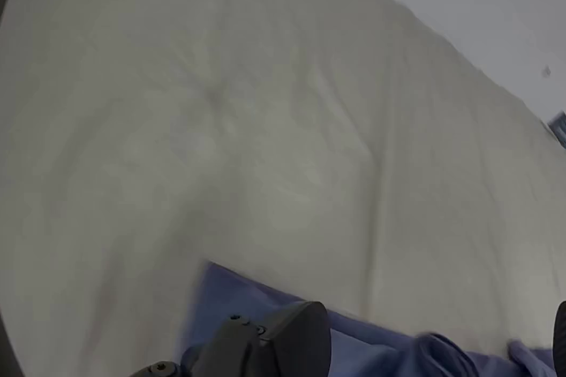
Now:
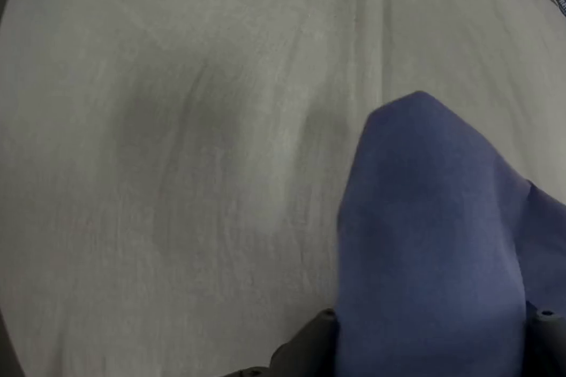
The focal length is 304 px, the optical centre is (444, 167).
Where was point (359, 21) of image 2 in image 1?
[378, 228]
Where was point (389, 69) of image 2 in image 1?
[397, 259]
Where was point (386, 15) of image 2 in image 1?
[396, 218]
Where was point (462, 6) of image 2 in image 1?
[454, 188]
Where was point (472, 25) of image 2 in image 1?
[461, 204]
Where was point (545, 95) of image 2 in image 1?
[526, 246]
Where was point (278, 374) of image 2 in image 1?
on the gripper
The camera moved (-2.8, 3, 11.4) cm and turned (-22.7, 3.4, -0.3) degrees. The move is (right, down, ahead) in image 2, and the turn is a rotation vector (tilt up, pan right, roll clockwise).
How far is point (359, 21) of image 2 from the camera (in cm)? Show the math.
In image 1: (378, 228)
Lens distortion: too large to triangulate
Depth by eye ≈ 15.6 cm
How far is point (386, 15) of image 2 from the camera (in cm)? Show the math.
In image 1: (396, 218)
Lens distortion: too large to triangulate
Depth by eye ≈ 17.8 cm
